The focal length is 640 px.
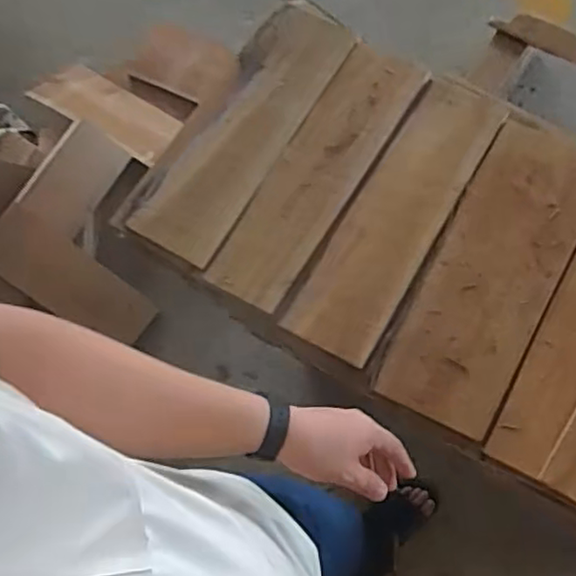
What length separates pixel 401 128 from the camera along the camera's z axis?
108.4 centimetres

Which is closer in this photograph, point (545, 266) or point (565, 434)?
point (565, 434)

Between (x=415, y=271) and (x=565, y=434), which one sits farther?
(x=415, y=271)

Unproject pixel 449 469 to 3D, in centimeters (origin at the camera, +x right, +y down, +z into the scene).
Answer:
(35.3, 39.6, 133.5)

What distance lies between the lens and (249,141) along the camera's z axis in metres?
1.16

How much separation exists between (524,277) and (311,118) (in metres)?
0.46

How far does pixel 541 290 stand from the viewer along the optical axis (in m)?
0.94

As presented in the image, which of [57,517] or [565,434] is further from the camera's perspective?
[565,434]

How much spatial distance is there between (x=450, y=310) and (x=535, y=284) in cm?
13.7

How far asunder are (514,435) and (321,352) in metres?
0.32

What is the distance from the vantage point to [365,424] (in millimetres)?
572

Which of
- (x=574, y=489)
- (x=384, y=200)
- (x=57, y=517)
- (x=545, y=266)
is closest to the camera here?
(x=57, y=517)

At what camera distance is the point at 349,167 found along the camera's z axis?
109.7 centimetres

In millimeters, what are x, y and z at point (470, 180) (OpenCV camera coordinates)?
(300, -174, 1022)

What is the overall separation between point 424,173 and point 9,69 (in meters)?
1.38

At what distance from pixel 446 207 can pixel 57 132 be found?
45.52 inches

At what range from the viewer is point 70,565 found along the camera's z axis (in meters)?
0.28

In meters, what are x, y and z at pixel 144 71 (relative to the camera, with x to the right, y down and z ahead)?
(-0.367, -0.578, 1.882)

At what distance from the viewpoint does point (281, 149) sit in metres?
1.14

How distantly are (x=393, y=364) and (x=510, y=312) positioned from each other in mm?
197

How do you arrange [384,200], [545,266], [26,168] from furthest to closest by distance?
[26,168]
[384,200]
[545,266]

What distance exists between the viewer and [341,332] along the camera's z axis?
3.241ft

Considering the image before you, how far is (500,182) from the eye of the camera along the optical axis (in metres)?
1.00
